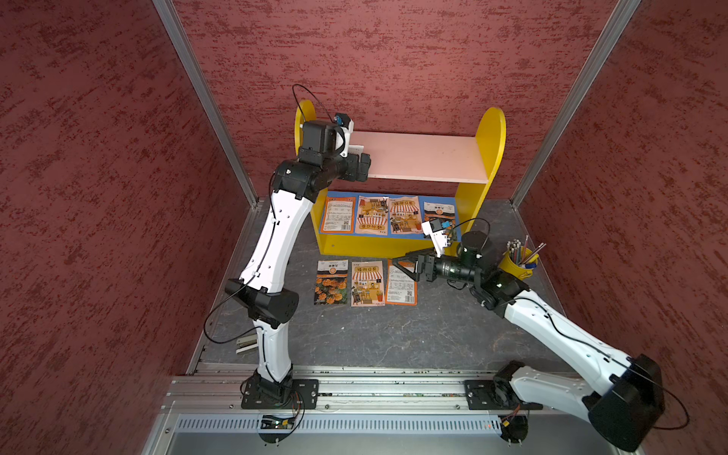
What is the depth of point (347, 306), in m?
0.920
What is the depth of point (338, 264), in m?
1.017
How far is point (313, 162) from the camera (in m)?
0.539
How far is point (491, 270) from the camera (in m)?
0.582
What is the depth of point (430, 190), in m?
1.233
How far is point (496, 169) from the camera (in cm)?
69.1
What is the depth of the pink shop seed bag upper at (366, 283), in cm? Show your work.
Endpoints: (350, 283), (383, 283)
True span ≈ 11.8 cm
Span in pixels = 383 − 350 = 33 px
Focal length ≈ 270 px
Depth = focal length × true span / span in pixels = 270 × 11.8 / 33 = 96.5 cm
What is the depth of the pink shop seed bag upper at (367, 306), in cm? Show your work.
Endpoints: (350, 306), (384, 305)
True span ≈ 11.5 cm
Span in pixels = √((384 − 350)² + (306 − 305)²) = 34 px
Depth = focal length × true span / span in pixels = 270 × 11.5 / 34 = 91.3 cm
